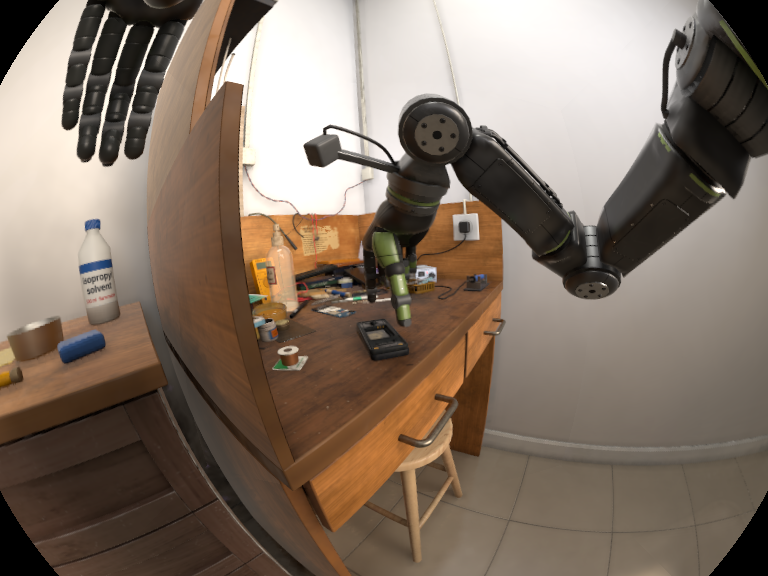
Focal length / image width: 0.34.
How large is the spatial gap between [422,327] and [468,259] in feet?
1.522

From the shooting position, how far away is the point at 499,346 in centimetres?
87.9

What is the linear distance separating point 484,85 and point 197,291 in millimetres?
1032

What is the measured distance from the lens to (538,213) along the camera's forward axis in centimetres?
24.1

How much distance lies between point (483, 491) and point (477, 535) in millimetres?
201

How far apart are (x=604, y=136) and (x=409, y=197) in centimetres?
82.2

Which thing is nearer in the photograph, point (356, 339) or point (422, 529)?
point (356, 339)

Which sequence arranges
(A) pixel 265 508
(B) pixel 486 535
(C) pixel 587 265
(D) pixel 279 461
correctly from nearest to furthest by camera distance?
(D) pixel 279 461 < (C) pixel 587 265 < (A) pixel 265 508 < (B) pixel 486 535

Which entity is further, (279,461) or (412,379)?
(412,379)

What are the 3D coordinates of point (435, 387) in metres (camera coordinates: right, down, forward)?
(0.075, 0.144, 0.356)

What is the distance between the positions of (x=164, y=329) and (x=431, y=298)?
632mm

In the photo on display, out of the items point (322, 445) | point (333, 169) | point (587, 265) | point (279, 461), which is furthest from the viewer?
point (333, 169)

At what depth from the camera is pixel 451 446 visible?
38.49 inches

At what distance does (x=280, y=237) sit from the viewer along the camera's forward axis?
0.558 meters

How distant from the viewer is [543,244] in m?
0.266

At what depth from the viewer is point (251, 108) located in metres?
0.613

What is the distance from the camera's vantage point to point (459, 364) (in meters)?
0.441

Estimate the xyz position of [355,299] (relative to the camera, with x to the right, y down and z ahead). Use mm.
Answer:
(-71, 29, 647)

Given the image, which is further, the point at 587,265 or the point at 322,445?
the point at 587,265

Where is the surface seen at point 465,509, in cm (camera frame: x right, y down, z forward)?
(28.7, 78.1, 65.9)

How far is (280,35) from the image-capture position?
0.609 metres

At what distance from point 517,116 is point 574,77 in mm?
281

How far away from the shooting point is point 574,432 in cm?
73.0
